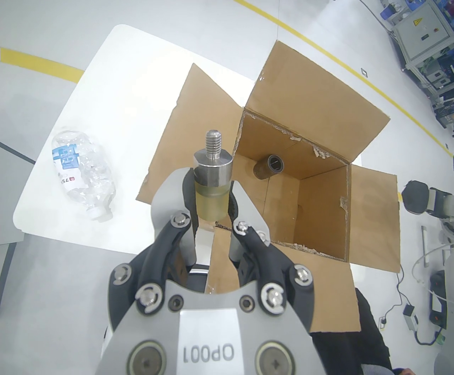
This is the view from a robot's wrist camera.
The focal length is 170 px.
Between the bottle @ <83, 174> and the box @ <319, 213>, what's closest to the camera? The bottle.
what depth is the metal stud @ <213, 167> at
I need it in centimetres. Approx. 11.4 centimetres.
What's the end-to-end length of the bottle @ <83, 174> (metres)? Approx. 0.193 metres.
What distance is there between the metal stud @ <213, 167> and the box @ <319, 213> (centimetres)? Approx. 42.6 centimetres.
